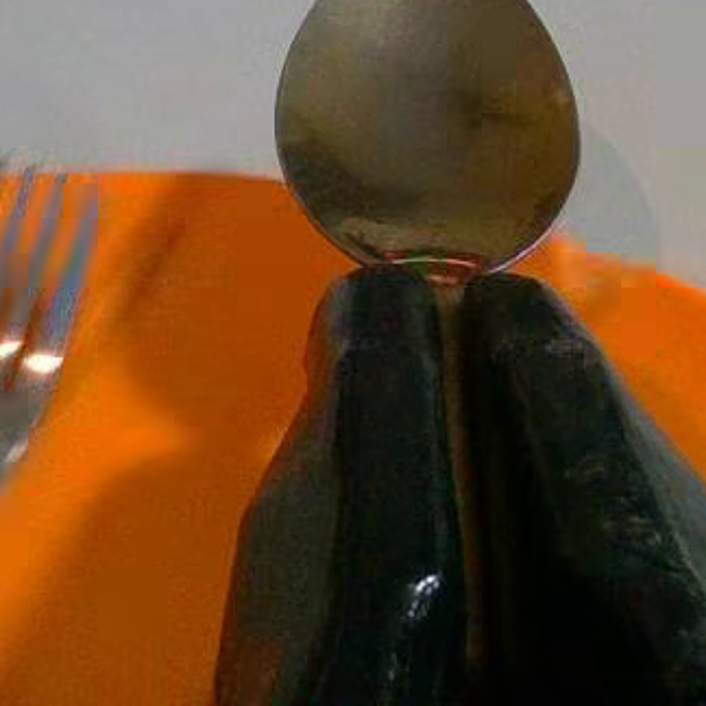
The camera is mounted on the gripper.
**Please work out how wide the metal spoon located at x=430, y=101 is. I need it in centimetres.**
4.6 centimetres.

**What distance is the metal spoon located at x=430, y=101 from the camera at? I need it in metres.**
0.121 metres.

